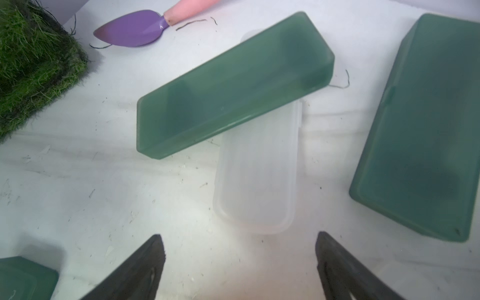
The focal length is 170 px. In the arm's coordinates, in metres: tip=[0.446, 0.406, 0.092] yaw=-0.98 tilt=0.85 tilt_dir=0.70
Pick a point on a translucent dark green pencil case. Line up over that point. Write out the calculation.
Translucent dark green pencil case: at (233, 85)
Going straight down, the gripper lands at: (246, 233)
Gap right in the picture ≈ -0.007 m
Gap up in the picture ≈ 0.119 m
Picture right, in the arm's axes = (cos(yaw), sin(yaw)) = (cos(-0.98), sin(-0.98)) = (0.557, -0.830)
Picture up, in the arm's axes = (-sin(yaw), cos(yaw)) = (0.830, 0.557)
Move = gap right × picture right + gap up × picture up = -0.007 × (0.557, -0.830) + 0.119 × (0.830, 0.557) = (0.095, 0.072) m
Target = tip + move = (0.446, 0.406) + (0.095, 0.072) = (0.541, 0.478) m
Distance to move = √(0.095² + 0.072²) = 0.119 m
Lined up before moving (within 0.02 m)? 0.119 ≥ 0.02, so no
